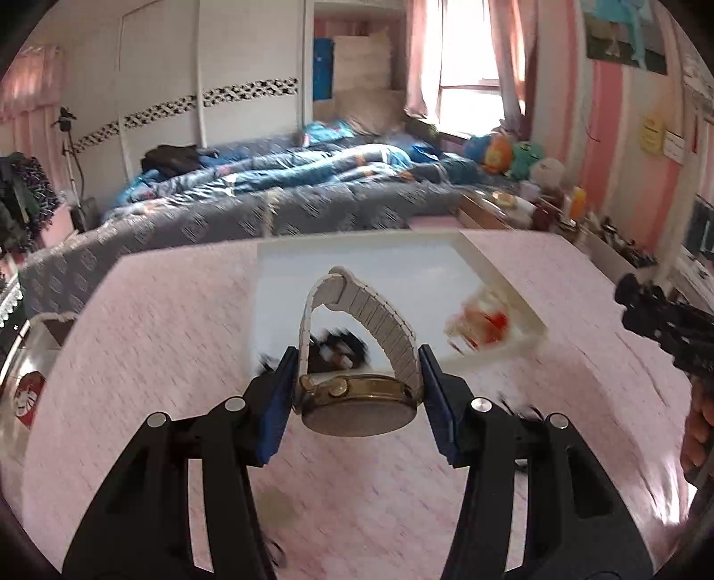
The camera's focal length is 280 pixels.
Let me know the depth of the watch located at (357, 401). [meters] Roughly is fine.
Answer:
0.08 m
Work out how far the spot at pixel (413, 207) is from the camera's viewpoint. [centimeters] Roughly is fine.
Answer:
76 cm
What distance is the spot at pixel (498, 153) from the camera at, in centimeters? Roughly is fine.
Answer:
113 cm
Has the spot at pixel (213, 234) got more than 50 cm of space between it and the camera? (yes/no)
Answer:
yes
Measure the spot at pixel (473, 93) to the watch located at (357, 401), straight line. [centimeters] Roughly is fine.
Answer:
219 cm
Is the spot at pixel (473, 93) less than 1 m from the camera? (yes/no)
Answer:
no
